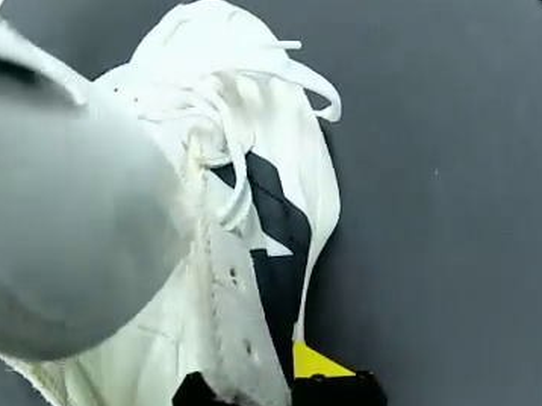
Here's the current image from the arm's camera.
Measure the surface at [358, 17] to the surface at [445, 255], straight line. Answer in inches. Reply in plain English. Around 6.6 in.
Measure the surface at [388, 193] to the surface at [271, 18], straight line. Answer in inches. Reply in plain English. Around 5.7 in.
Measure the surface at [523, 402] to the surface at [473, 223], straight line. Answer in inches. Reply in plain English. Around 5.3 in.
